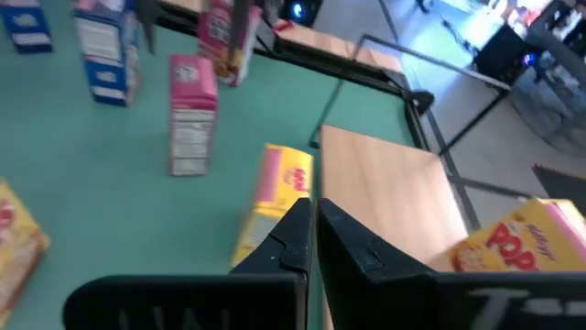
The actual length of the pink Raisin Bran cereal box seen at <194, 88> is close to 13.2 centimetres.
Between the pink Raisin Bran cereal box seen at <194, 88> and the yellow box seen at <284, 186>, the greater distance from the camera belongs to the pink Raisin Bran cereal box.
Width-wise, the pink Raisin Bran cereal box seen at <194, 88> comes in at 4.1 centimetres.
